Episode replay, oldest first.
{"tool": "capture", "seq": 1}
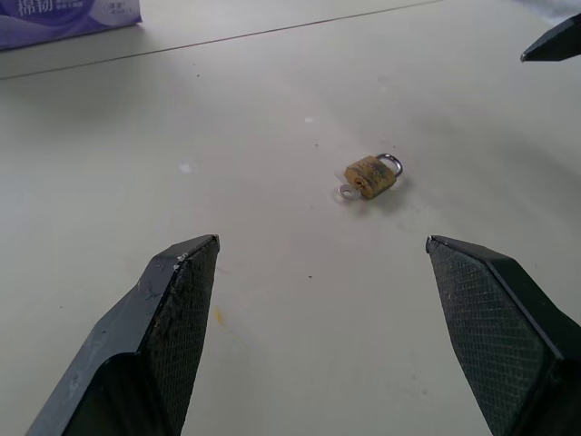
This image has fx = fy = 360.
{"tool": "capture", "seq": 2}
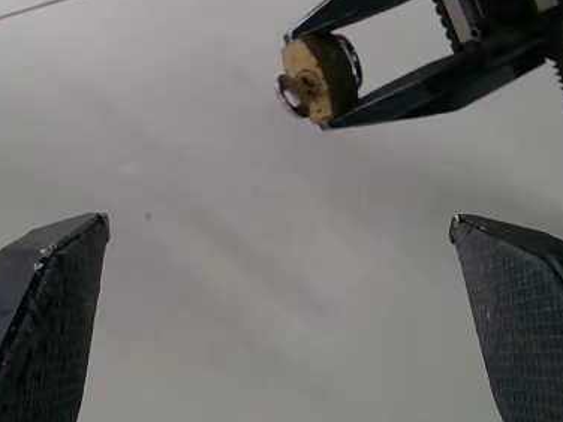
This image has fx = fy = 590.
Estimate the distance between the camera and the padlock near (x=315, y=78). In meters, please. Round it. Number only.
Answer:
0.17
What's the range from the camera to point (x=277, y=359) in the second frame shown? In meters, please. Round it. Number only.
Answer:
0.20
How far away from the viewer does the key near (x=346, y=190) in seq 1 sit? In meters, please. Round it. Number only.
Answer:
0.21
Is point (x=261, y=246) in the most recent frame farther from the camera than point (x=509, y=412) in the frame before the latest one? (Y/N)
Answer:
Y.
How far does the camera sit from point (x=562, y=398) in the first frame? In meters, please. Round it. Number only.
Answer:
0.06
